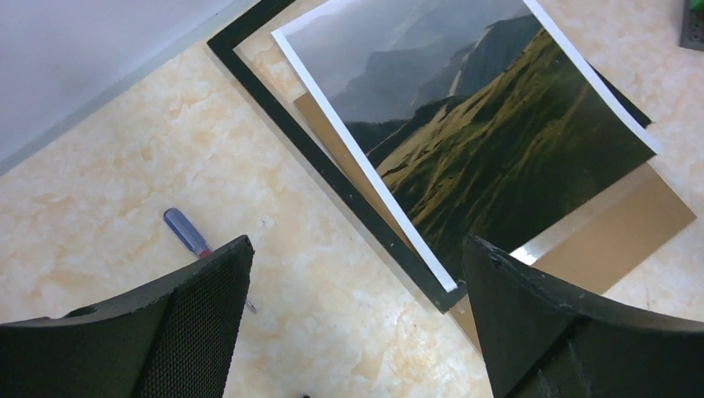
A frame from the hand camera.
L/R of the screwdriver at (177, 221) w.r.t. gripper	left
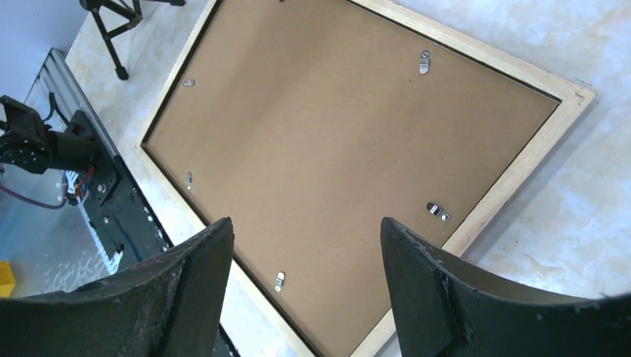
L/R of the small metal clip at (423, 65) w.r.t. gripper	right
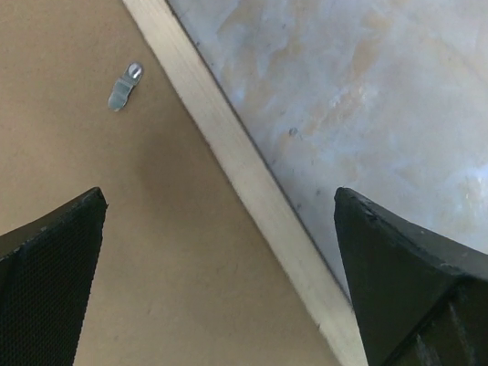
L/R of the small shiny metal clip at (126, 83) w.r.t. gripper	left
